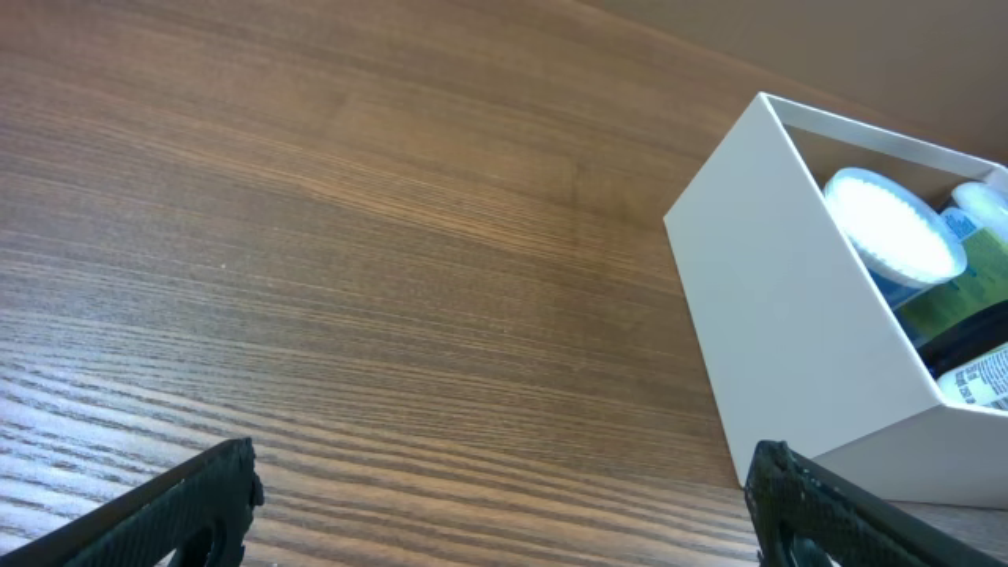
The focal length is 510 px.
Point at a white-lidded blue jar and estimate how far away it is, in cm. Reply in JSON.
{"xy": [907, 246], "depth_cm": 27.1}
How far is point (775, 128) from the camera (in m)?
0.266
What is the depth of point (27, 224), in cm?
22.1
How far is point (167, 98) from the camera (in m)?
0.289
